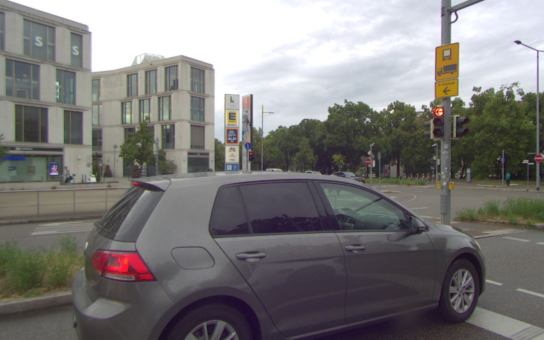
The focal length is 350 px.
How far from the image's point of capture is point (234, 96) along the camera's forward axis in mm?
39393

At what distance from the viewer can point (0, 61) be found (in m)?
31.8

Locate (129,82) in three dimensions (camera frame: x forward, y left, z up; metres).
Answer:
(53.90, 21.94, 13.01)

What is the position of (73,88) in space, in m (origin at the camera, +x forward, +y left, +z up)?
(37.07, 20.99, 8.31)

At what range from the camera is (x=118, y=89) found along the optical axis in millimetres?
54599

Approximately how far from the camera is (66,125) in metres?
36.7

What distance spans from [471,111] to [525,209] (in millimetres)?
58413

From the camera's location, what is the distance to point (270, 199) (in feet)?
12.2

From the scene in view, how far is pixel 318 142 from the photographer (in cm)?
6653

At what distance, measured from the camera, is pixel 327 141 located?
6045 cm

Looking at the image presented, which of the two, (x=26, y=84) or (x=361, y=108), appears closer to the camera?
(x=26, y=84)

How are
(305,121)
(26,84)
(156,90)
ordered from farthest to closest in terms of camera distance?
(305,121) > (156,90) > (26,84)

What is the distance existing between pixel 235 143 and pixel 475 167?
3644cm

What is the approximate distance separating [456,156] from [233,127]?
138ft

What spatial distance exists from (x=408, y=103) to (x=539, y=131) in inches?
758

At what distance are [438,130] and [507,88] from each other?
10262 mm

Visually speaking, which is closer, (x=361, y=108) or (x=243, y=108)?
(x=243, y=108)

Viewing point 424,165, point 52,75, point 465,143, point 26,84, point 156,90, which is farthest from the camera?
point 424,165

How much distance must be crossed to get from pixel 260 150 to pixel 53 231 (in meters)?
40.6

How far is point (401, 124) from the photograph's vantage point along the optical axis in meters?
62.3

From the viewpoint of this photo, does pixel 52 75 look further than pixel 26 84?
No

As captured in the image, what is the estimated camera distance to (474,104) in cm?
5988

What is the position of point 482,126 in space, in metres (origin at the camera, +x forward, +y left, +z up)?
(48.73, -29.55, 5.82)
